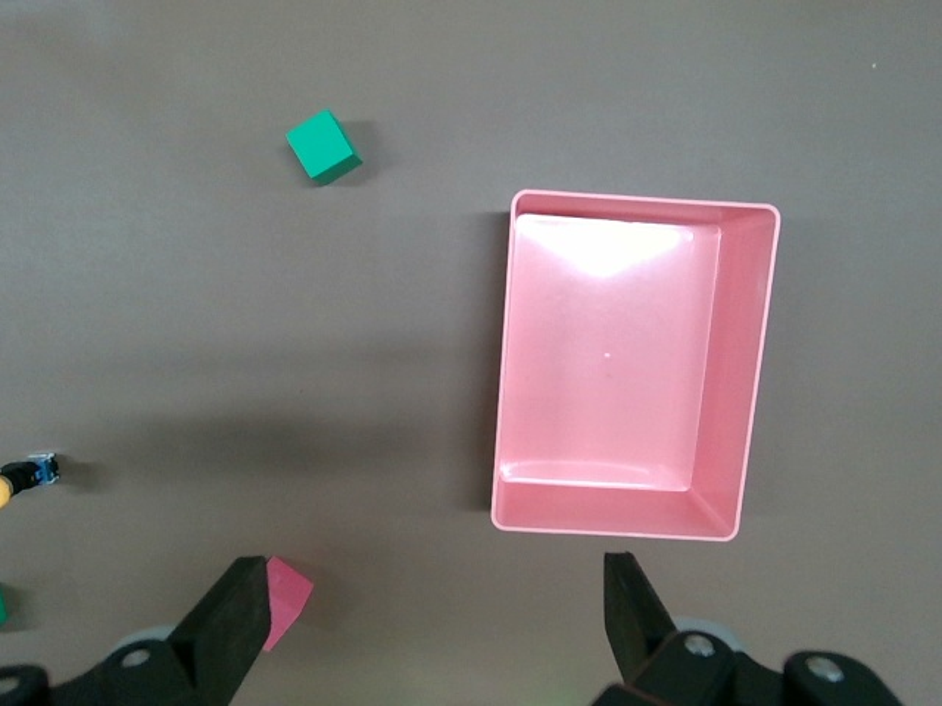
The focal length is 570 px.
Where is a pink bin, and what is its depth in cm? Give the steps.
Location: (751, 369)
Edges: (501, 358), (758, 375)
Size in the image = √((758 − 501)² + (375 − 358)²) = 258 px
Actual size ≈ 25.6 cm
Depth = focal length × actual size ÷ size in the image = 570 × 25.6 ÷ 258 = 56.6 cm
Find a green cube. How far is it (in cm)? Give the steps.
Location: (321, 149)
Edges: (306, 121), (340, 177)
Size in the image = √((340 − 306)² + (177 − 121)²) = 66 px
Actual size ≈ 6.1 cm
Depth = focal length × actual size ÷ size in the image = 570 × 6.1 ÷ 66 = 52.7 cm
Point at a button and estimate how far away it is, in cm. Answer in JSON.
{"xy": [12, 480], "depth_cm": 58.5}
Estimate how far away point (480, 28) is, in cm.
57.1
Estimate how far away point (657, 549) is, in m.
0.66
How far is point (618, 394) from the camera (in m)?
0.63
